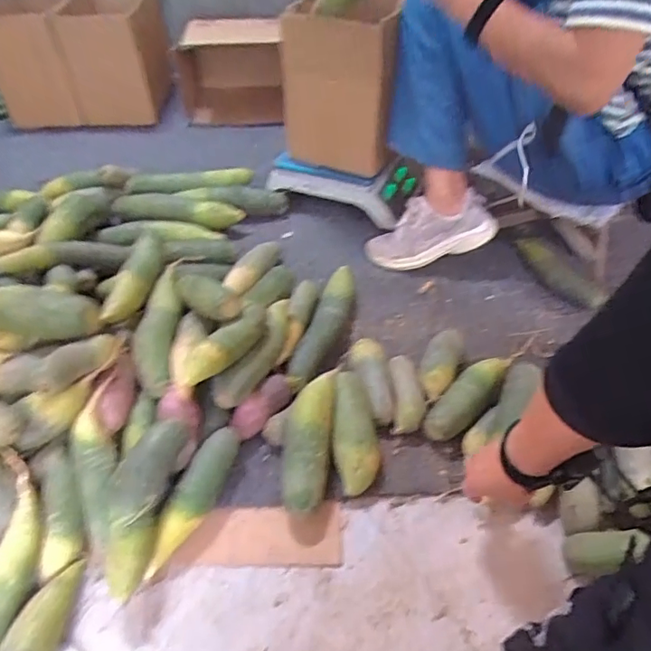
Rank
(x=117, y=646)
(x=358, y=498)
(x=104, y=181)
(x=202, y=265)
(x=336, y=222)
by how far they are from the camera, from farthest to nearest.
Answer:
(x=104, y=181) → (x=336, y=222) → (x=202, y=265) → (x=358, y=498) → (x=117, y=646)

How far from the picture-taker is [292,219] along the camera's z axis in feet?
3.88

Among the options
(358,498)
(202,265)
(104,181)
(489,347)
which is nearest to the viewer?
(358,498)

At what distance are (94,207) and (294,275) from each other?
46.9 centimetres

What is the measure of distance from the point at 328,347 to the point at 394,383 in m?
0.14

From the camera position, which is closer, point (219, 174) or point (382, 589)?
point (382, 589)

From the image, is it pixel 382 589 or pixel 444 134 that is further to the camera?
pixel 444 134

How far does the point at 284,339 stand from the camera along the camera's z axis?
86.9cm

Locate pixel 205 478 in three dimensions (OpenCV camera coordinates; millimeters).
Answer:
(-160, 205, 693)

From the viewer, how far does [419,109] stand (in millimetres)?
976

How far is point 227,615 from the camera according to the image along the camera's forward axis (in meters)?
0.63

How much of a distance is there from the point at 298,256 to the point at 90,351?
18.76 inches

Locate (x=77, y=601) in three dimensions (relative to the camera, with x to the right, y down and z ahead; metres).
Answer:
(-0.313, 0.348, 0.654)

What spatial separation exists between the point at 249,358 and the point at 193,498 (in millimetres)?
208

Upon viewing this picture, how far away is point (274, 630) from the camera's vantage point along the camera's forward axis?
0.61 metres

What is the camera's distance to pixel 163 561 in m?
0.65

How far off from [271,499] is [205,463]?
0.351 ft

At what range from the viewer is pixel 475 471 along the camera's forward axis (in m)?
0.61

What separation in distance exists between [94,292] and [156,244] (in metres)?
0.14

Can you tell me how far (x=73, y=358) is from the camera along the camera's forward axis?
2.314 ft

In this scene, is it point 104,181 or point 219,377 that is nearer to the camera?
point 219,377

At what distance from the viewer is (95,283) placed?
3.131 feet

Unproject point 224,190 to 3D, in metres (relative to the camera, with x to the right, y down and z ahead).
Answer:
(-0.238, -0.319, 1.225)
